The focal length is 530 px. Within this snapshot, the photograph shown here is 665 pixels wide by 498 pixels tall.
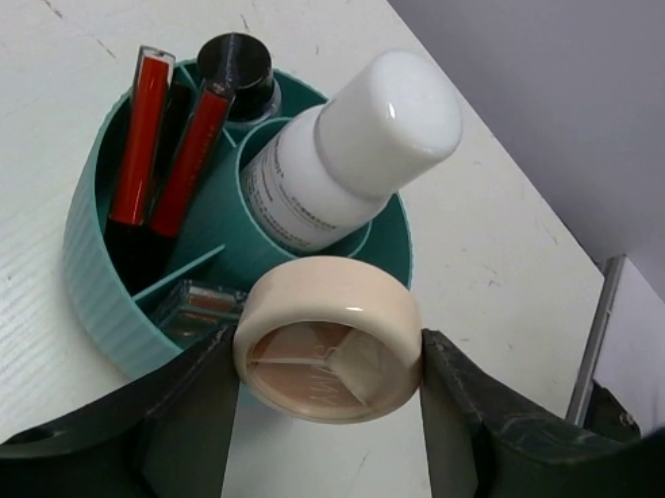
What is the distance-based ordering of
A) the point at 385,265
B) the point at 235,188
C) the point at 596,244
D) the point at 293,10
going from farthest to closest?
the point at 596,244 → the point at 293,10 → the point at 385,265 → the point at 235,188

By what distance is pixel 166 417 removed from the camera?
9.0cm

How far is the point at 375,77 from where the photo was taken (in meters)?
0.149

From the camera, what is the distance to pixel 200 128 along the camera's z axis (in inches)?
8.16

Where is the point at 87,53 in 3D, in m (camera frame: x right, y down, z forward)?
(-0.138, -0.110, 0.307)

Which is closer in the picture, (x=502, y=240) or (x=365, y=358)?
(x=365, y=358)

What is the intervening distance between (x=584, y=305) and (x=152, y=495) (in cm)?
51.8

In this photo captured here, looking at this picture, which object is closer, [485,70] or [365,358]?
[365,358]

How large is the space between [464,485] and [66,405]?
0.213m

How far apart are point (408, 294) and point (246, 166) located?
0.099 m

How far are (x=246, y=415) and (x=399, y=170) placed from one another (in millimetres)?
184

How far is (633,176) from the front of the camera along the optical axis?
0.539 metres

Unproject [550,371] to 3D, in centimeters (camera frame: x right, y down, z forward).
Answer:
(19.1, 10.7, 45.2)

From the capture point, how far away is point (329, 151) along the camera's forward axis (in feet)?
0.536

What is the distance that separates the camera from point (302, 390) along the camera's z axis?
0.475ft

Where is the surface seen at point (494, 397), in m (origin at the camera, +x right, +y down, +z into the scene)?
(0.029, 0.026, 0.091)

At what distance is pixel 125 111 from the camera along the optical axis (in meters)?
0.208

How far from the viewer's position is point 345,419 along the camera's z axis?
0.146 metres

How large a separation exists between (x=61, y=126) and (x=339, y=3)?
0.265 metres

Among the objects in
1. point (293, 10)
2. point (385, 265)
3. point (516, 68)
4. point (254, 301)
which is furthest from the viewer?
point (516, 68)

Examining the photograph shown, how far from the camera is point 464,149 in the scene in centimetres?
48.7

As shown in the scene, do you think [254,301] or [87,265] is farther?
[87,265]
